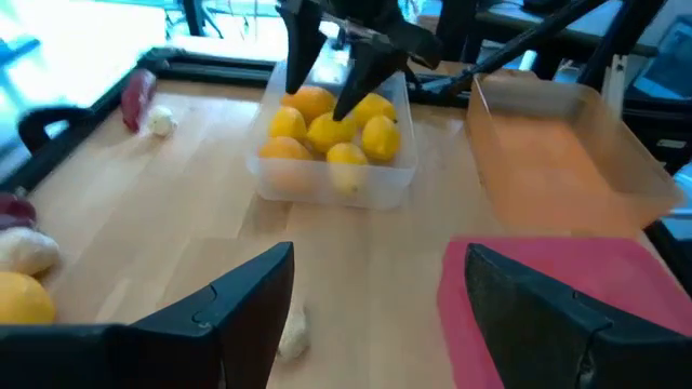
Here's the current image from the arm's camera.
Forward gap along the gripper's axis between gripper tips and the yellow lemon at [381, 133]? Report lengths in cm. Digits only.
34.1

